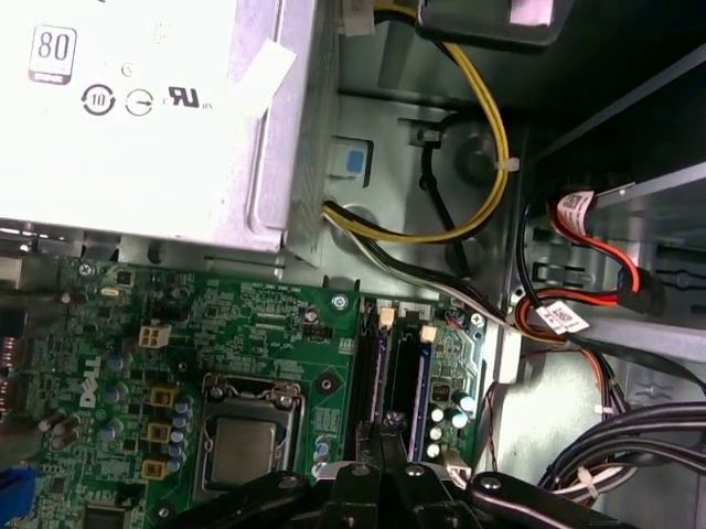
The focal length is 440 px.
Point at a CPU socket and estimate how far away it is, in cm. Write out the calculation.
Position in the image: (250, 416)
Edge pixels: (201, 436), (295, 446)
Size in pixels = sqrt((295 - 201)**2 + (446 - 436)**2) = 95 px
True size ~ 4.8 cm
Distance = focal length * true size / size in pixels = 440 * 4.8 / 95 = 22.2 cm
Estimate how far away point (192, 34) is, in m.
0.088
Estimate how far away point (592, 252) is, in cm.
24.0
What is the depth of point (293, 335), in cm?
22.9
